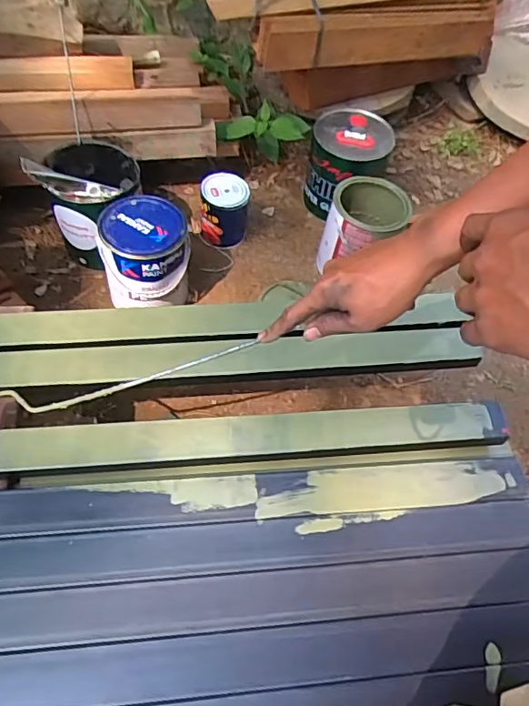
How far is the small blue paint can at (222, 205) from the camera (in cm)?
123.6
